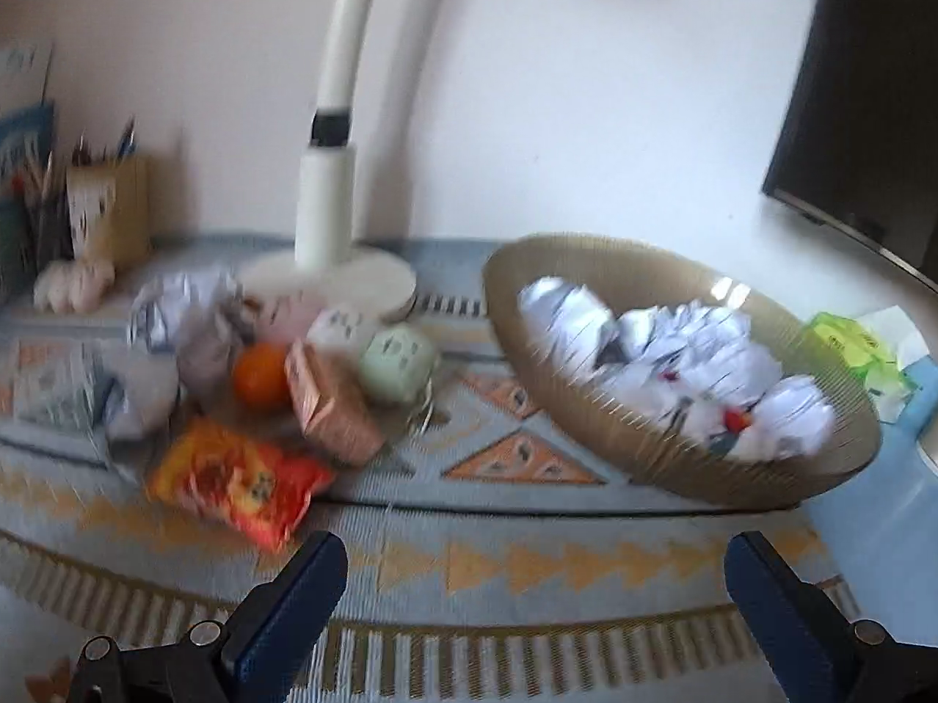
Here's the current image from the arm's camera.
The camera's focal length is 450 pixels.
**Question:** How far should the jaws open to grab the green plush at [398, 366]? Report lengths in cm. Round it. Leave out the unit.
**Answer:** 4

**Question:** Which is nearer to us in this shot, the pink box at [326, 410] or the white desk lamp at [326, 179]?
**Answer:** pink box

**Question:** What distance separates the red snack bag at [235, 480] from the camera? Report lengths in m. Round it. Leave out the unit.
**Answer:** 0.15

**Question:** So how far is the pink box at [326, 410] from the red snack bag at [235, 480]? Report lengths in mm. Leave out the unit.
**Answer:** 51

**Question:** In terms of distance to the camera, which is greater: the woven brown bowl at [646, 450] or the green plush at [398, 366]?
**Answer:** green plush

